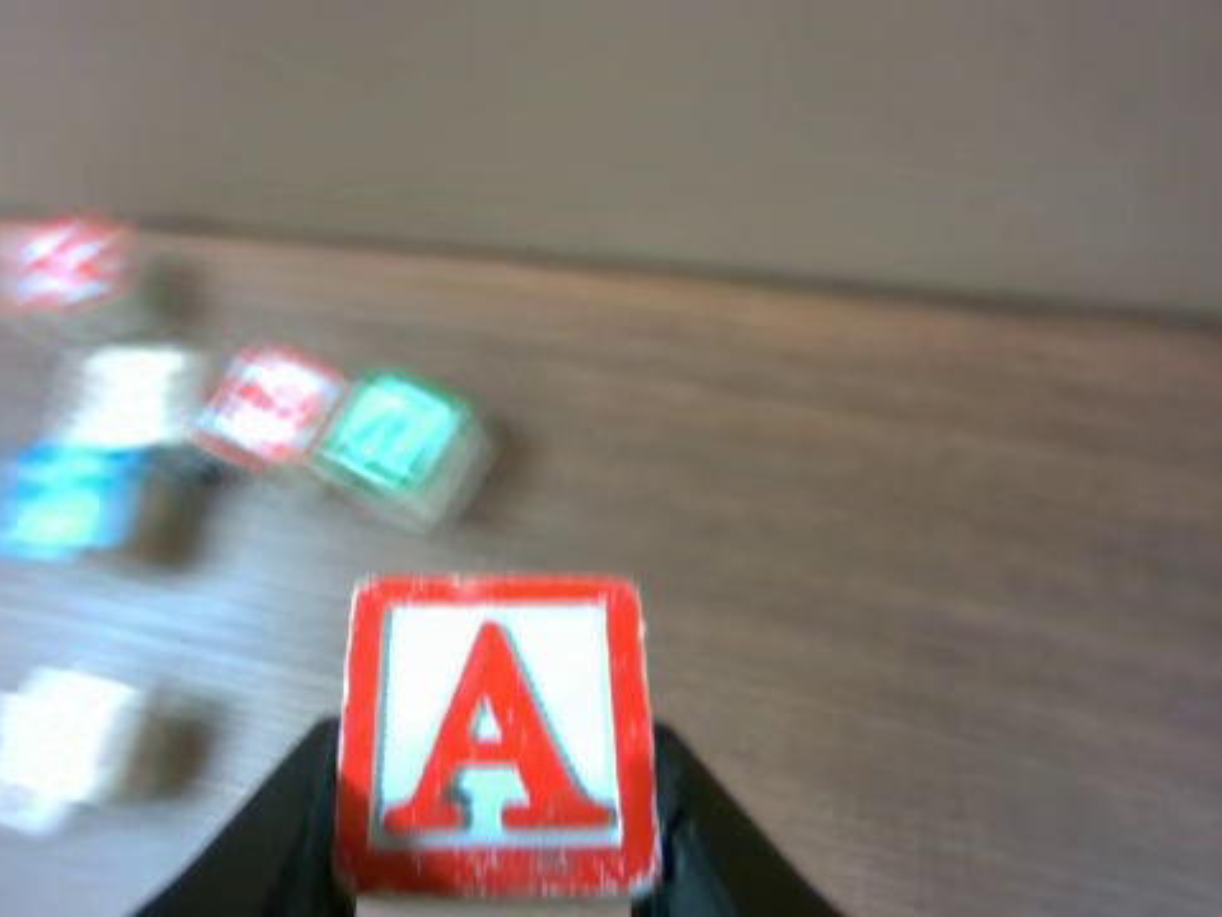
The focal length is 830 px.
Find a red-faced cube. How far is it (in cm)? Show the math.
Position in the image: (497, 722)
Opposite edges: (342, 736), (650, 736)
Span in the image = 650 - 342 = 308 px
True span ~ 3.0 cm
Distance from the camera = focal length * true span / span in the image = 830 * 3.0 / 308 = 8.1 cm
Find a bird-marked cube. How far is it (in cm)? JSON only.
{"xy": [400, 449], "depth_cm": 22.4}
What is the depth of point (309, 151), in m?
0.252
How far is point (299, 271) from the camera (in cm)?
28.4
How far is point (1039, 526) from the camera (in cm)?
22.0
